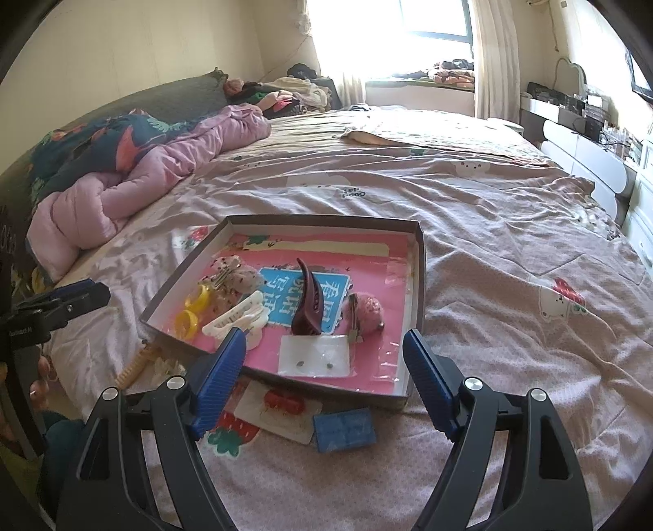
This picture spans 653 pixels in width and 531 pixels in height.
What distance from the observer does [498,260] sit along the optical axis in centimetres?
26.9

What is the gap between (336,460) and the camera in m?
0.15

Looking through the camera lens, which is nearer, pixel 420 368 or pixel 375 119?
pixel 420 368

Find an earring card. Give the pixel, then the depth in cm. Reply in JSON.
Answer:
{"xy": [314, 356], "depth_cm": 21.3}

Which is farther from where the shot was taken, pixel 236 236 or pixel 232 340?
pixel 236 236

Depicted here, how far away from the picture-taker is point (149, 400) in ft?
0.20

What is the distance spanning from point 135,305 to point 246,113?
114.8cm

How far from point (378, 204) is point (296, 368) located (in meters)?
0.31

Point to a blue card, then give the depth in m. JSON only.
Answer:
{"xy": [345, 429], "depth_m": 0.150}

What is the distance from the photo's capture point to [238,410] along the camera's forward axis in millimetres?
182

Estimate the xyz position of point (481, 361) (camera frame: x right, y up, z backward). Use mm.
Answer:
(144, -85, -185)

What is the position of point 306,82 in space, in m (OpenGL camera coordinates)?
(-0.176, 1.819, -1.960)

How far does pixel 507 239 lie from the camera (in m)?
0.29

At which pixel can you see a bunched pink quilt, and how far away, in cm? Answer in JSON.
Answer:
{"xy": [134, 180], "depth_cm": 62.1}

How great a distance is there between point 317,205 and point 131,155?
73.6 centimetres

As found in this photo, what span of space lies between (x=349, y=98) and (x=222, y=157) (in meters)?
1.94

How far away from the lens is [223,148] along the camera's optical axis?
39.71 inches

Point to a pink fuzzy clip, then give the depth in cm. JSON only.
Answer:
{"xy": [363, 309], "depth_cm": 22.2}

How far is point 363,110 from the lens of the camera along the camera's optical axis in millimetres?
1988

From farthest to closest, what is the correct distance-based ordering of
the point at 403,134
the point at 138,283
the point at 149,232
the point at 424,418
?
1. the point at 403,134
2. the point at 149,232
3. the point at 138,283
4. the point at 424,418

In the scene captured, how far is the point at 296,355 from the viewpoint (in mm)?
216
